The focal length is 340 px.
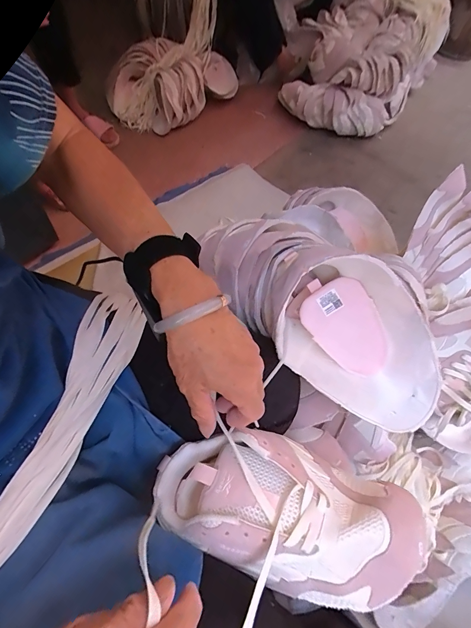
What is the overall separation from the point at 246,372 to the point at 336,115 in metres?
1.382

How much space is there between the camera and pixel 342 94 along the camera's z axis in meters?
1.292

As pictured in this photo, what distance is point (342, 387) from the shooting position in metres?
0.388

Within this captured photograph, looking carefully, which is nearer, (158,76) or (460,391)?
(460,391)

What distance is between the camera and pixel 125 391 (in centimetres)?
34.7

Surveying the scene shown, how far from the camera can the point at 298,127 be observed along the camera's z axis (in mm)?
1441

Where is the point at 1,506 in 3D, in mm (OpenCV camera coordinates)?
(-181, 149, 263)

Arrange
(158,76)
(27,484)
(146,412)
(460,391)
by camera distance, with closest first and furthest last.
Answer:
(27,484) < (146,412) < (460,391) < (158,76)

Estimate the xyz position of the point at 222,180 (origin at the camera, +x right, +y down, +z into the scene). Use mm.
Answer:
(-47, -476, 1215)

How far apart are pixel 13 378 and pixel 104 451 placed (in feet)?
0.392

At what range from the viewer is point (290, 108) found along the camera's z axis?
1.423 meters

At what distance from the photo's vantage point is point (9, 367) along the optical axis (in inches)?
11.25

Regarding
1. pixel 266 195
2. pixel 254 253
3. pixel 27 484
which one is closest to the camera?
pixel 27 484

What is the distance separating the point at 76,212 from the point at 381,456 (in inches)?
20.28

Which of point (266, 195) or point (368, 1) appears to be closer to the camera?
point (266, 195)

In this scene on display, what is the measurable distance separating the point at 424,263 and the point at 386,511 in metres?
0.389

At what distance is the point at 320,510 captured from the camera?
0.991 feet

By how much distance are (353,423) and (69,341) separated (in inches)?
15.74

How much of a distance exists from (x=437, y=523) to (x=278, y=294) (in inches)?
18.64

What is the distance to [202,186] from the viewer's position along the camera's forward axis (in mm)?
1253

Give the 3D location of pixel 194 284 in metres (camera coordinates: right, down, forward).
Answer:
(-0.032, -0.023, 0.268)

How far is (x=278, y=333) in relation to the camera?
1.185 feet

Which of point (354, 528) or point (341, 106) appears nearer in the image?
point (354, 528)
